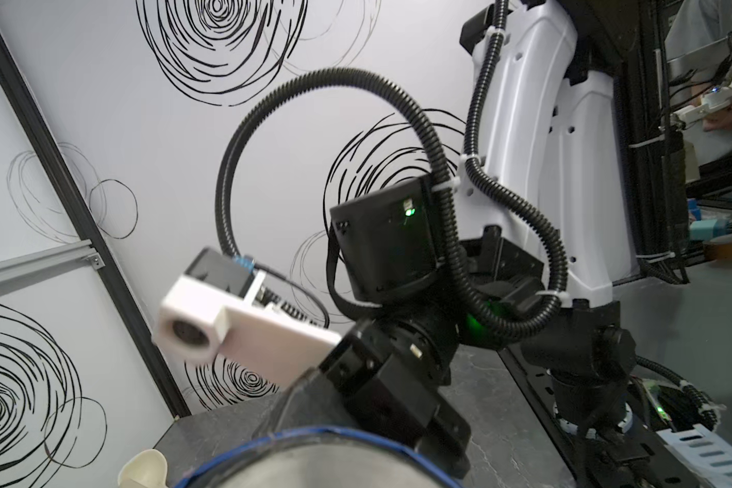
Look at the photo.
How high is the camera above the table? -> 33.8 centimetres.
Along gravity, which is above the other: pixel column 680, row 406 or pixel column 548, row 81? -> Pixel column 548, row 81.
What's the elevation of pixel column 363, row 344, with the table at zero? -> 27.6 centimetres.
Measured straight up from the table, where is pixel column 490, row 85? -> 35.7 centimetres.
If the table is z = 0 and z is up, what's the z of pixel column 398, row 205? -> 31.5 centimetres.
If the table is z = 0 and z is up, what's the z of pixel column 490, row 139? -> 32.3 centimetres.
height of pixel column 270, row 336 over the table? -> 28.5 centimetres.
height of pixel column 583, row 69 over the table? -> 34.2 centimetres.
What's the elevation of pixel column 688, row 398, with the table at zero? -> 0.0 centimetres.
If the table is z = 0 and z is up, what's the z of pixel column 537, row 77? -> 34.9 centimetres.
